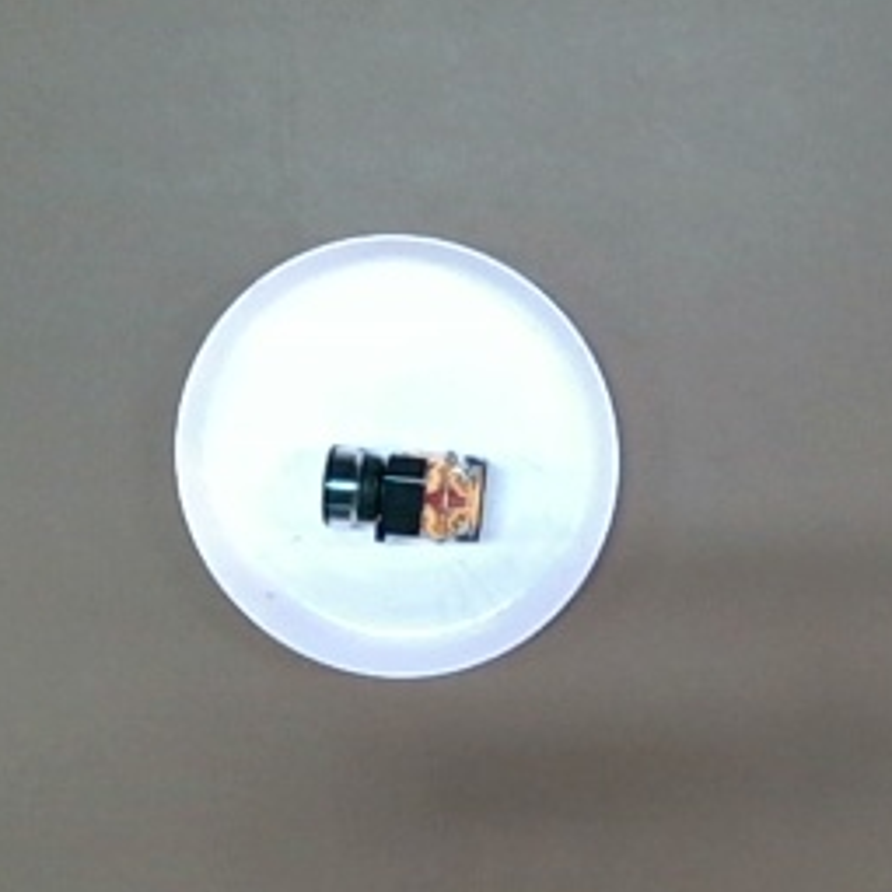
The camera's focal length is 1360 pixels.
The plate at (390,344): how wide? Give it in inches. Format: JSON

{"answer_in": 7.3}

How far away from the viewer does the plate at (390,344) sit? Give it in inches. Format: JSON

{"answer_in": 22.2}

